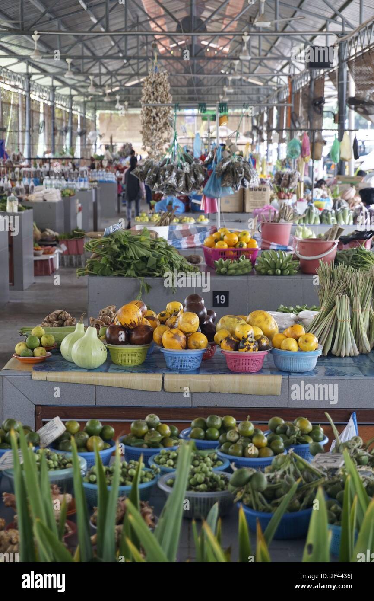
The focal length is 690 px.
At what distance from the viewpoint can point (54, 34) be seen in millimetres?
12258

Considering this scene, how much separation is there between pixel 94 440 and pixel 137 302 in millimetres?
1485

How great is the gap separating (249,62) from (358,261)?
20068 mm

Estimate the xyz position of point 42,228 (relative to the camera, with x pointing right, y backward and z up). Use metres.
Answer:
(-2.31, -11.09, 1.15)

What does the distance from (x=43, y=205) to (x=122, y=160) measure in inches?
572

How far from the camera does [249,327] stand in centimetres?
300

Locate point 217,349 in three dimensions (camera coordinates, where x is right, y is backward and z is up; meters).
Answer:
(0.15, -3.49, -0.25)

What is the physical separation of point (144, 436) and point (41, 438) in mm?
341

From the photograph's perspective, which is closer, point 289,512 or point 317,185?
point 289,512

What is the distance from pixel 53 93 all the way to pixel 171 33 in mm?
15095

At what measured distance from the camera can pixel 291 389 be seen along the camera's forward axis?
3006mm

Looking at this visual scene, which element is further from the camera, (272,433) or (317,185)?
(317,185)

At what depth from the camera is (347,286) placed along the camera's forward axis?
3.29 meters

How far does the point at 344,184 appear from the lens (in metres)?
13.2

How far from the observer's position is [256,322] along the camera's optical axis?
3178 mm

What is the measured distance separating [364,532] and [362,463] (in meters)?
0.75

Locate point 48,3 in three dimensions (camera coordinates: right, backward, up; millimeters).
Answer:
(-3162, -15719, 6761)

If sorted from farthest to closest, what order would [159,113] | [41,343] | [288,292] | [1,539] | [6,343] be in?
[159,113]
[6,343]
[288,292]
[41,343]
[1,539]

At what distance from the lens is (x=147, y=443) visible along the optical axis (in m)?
2.26

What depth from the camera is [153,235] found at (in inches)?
244

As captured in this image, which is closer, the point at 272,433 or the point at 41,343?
the point at 272,433

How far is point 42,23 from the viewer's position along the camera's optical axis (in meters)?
15.1
